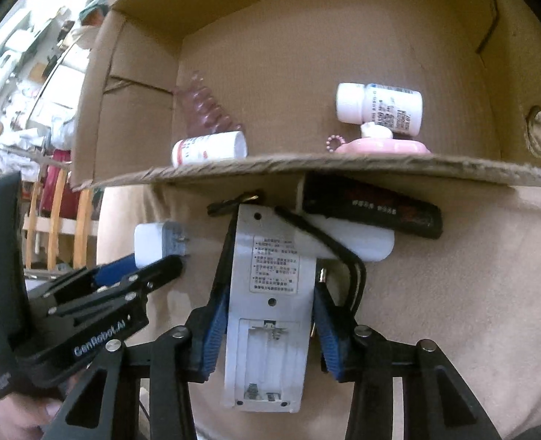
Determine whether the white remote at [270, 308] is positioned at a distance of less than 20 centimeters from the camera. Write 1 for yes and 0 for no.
1
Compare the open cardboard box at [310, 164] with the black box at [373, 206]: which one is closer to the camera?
Going with the open cardboard box.
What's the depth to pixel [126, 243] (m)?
0.22 meters or so.
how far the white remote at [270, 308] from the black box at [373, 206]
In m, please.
Roughly 0.07 meters.
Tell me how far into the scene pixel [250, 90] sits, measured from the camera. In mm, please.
It's about 156 millimeters away.
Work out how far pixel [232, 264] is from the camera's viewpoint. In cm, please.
Around 11 centimeters.
